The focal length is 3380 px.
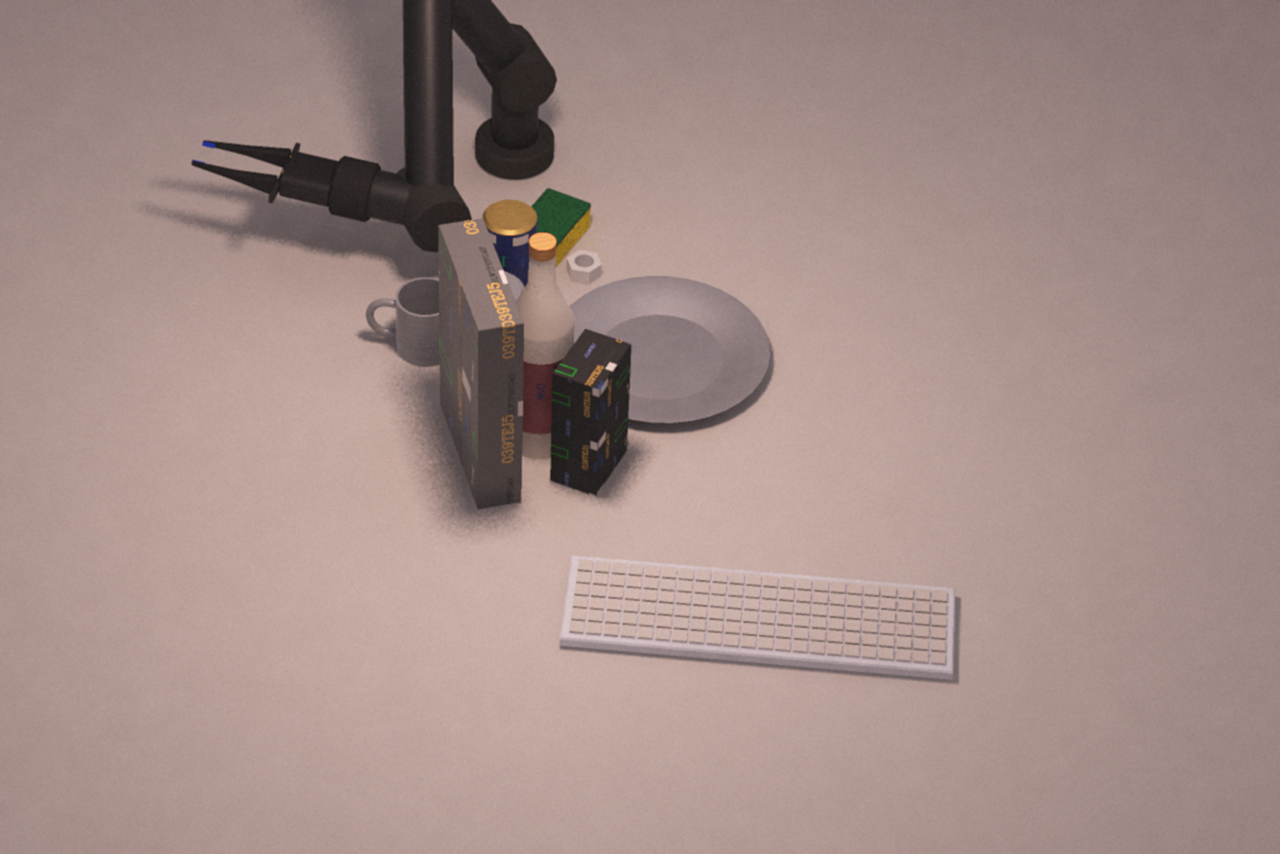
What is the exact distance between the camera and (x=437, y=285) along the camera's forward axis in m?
4.048

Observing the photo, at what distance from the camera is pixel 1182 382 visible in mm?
4077

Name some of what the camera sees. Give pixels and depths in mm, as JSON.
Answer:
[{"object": "box", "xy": [590, 412], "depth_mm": 3813}, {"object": "mug", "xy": [413, 321], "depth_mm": 4003}]

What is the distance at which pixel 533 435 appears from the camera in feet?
12.849

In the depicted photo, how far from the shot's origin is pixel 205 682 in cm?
367.1

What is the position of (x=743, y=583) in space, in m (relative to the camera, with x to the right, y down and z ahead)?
(0.116, 0.175, 3.784)

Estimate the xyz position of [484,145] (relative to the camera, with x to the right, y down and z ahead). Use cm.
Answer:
(-19.8, -35.9, 430.5)

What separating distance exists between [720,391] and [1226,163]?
2.679 ft

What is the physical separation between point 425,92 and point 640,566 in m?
0.670

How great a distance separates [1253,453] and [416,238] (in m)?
1.031

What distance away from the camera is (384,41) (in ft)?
14.807

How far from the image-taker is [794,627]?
3738 millimetres

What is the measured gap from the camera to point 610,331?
4.102 meters

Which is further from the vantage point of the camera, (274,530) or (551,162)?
(551,162)

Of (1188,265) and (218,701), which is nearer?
(218,701)

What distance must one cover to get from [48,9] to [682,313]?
1.032 metres

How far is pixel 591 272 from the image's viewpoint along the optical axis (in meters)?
4.159
